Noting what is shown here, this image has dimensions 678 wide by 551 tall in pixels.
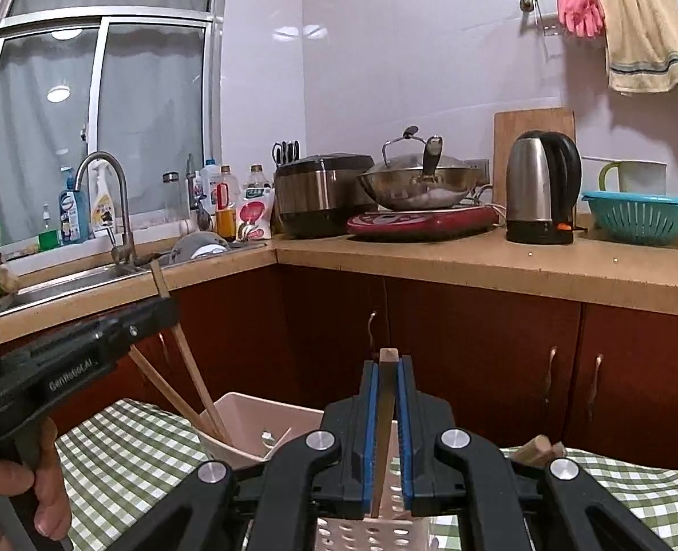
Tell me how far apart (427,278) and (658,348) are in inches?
15.16

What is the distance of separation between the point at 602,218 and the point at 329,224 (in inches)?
27.64

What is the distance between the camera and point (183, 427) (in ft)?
1.53

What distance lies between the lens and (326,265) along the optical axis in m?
0.76

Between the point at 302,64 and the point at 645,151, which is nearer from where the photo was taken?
the point at 645,151

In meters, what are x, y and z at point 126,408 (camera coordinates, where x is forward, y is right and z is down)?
(0.518, -0.395, 0.232)

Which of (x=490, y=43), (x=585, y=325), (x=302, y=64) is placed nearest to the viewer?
(x=585, y=325)

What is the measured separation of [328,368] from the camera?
2.810 feet

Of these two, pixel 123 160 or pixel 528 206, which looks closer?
pixel 528 206

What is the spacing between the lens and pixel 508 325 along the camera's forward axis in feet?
1.60

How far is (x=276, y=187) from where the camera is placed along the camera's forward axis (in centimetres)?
102.8

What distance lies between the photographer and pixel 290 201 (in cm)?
99.2

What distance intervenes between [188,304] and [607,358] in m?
0.82

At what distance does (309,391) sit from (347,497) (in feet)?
3.10

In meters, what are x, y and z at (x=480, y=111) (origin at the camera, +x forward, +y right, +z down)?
(0.967, 0.436, -0.529)

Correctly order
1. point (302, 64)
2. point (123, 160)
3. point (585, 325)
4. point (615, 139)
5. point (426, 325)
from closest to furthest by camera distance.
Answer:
point (585, 325) < point (426, 325) < point (615, 139) < point (123, 160) < point (302, 64)

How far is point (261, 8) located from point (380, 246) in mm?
1463

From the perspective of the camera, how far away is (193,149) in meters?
1.43

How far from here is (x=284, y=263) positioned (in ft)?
2.89

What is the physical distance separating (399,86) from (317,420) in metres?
1.25

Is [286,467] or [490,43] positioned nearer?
[286,467]

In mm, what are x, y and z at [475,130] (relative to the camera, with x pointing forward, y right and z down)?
(995, 425, -472)

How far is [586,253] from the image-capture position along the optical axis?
50.0 centimetres
